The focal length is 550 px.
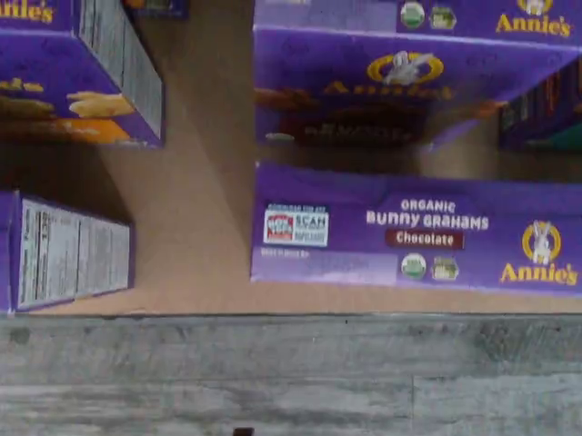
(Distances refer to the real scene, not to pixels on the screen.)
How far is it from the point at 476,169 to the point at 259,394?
0.259 meters

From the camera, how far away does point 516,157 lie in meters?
0.428

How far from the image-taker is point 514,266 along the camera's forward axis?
21.6 centimetres

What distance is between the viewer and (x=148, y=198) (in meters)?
0.407

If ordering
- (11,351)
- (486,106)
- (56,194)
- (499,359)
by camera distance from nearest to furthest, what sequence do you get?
(486,106) < (56,194) < (11,351) < (499,359)

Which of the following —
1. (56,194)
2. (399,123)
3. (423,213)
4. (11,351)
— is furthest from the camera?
(11,351)

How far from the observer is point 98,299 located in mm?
402

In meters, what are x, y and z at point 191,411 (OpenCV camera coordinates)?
(-0.091, 0.156, 0.468)

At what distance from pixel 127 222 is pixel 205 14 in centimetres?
16.9

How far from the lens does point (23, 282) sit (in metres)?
0.213

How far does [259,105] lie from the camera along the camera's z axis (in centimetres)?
31.5

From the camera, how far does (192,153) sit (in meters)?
0.412

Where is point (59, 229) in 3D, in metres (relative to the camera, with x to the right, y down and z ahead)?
(-0.109, 0.001, 0.251)

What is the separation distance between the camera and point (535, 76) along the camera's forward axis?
0.257 metres

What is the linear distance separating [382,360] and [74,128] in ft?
1.020

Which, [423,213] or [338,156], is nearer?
[423,213]

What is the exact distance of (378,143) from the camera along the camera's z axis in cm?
39.7

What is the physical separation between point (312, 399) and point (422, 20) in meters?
0.347

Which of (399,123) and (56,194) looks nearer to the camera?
(399,123)

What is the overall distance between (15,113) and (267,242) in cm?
19.3

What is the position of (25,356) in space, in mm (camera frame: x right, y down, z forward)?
(-229, 107, 461)

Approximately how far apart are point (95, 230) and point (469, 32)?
215 millimetres

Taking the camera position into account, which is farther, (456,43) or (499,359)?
(499,359)
